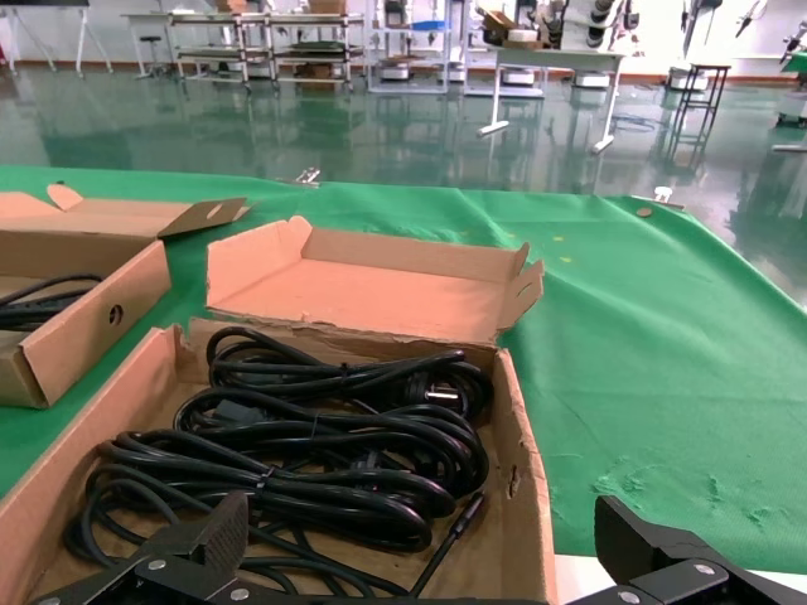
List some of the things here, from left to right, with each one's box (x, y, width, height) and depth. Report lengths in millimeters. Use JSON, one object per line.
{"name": "green tablecloth", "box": [0, 168, 807, 404], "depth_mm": 371}
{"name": "open cardboard box", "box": [0, 184, 246, 223], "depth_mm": 461}
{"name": "coiled black cable", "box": [0, 274, 102, 57], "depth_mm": 388}
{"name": "open cardboard box", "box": [0, 217, 557, 388], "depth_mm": 438}
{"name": "coiled black cable", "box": [63, 463, 420, 134], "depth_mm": 262}
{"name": "coiled black cable", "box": [98, 430, 357, 122], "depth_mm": 248}
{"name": "black stool", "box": [136, 35, 27, 44], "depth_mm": 5008}
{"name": "metal shelf cart", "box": [169, 13, 102, 79], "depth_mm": 4664}
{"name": "coiled black cable", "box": [174, 387, 315, 111], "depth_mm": 273}
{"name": "coiled black cable", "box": [207, 326, 286, 94], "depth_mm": 354}
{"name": "metal shelf cart", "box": [267, 14, 100, 77], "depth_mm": 4345}
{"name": "metal shelf cart", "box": [364, 0, 87, 93], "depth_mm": 4300}
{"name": "metal shelf cart", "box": [460, 0, 89, 98], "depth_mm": 4329}
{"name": "white folding table", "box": [478, 48, 146, 106], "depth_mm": 2774}
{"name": "open cardboard box", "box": [483, 9, 35, 30], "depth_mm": 2800}
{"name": "black stool", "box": [678, 63, 52, 59], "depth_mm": 3824}

